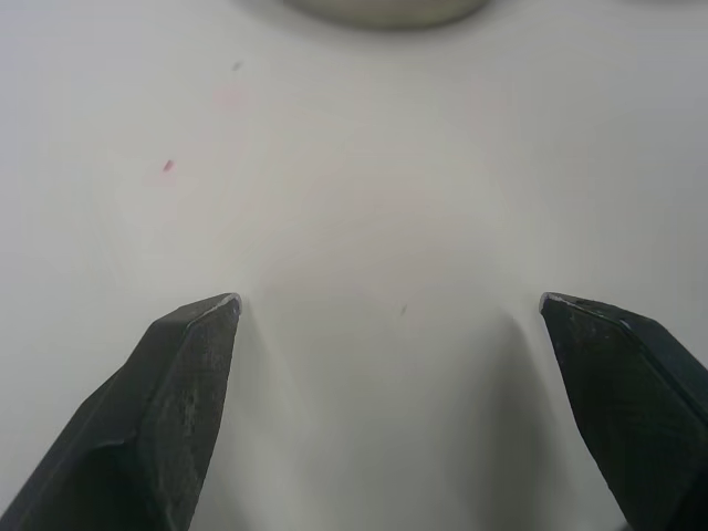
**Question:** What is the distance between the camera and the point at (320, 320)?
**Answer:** It's 105 millimeters away.

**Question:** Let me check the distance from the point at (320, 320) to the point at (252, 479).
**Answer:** That's roughly 37 millimeters.

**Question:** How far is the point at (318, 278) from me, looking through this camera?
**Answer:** Roughly 108 millimeters.

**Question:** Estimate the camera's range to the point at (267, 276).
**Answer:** Somewhere near 107 millimeters.

